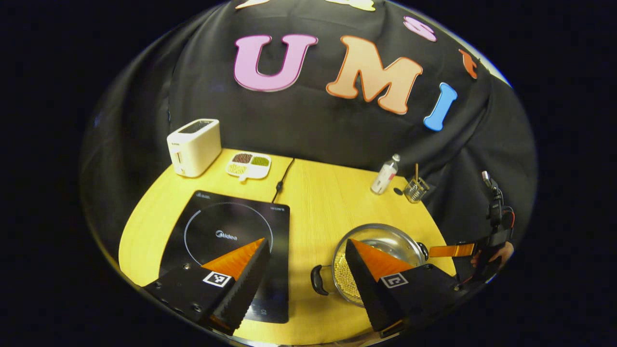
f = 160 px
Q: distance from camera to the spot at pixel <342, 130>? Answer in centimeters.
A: 55.7 cm
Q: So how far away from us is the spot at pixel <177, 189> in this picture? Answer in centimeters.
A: 37.1 cm
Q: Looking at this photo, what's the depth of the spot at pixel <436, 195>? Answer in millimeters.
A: 658 mm
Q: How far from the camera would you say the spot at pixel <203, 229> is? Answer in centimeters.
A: 26.5 cm
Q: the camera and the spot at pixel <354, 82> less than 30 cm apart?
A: no
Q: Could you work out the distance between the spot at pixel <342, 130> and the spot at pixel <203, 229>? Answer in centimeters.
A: 57.2 cm
